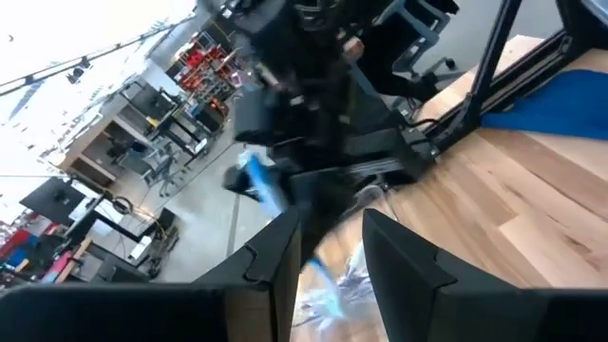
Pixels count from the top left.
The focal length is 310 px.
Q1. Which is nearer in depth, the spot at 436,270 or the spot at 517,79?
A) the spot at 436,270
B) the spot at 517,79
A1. A)

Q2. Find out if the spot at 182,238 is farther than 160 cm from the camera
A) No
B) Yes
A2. B)

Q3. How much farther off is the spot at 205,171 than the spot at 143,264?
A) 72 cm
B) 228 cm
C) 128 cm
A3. C)

